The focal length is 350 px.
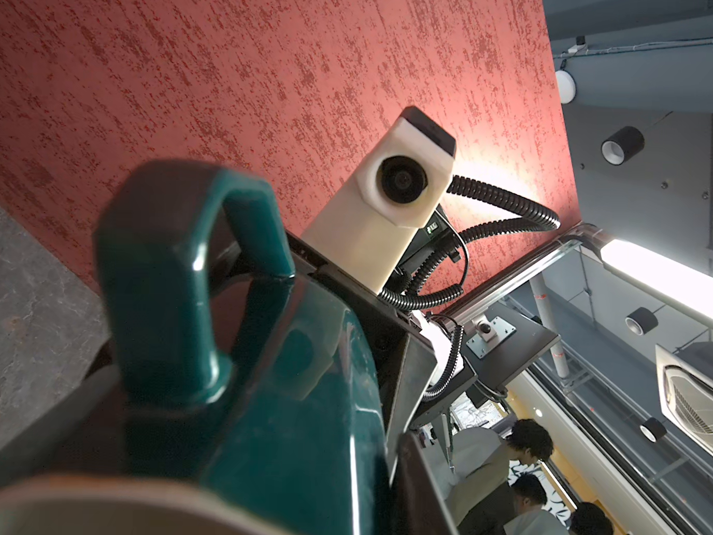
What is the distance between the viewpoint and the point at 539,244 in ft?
2.836

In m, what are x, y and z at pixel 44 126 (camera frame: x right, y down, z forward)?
(-0.467, -0.199, 0.549)

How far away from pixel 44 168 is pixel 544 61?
2.984 ft

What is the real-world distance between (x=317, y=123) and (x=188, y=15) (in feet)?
0.775

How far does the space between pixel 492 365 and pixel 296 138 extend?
0.624 meters

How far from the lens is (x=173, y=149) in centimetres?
59.9

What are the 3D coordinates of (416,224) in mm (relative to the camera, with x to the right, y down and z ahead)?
(28, -19, 160)

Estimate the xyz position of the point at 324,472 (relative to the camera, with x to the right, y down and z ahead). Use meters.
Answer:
(-0.005, 0.033, 0.063)

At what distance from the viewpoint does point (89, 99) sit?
1.793ft

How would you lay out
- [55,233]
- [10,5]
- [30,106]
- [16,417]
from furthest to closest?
[55,233] > [30,106] > [10,5] > [16,417]

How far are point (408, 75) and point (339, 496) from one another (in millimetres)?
687

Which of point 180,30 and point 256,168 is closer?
point 180,30

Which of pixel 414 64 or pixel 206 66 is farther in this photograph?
pixel 414 64

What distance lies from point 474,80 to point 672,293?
535 mm

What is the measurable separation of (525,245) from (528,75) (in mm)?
368

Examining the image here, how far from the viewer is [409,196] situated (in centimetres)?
15.4

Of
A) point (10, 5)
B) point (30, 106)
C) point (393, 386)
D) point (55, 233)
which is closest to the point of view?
point (393, 386)

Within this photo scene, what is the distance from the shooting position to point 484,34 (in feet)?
2.074

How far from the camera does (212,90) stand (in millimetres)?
575

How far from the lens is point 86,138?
22.26 inches

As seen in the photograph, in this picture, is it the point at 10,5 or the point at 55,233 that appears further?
the point at 55,233

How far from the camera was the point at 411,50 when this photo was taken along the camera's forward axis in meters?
0.616

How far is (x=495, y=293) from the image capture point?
861 millimetres
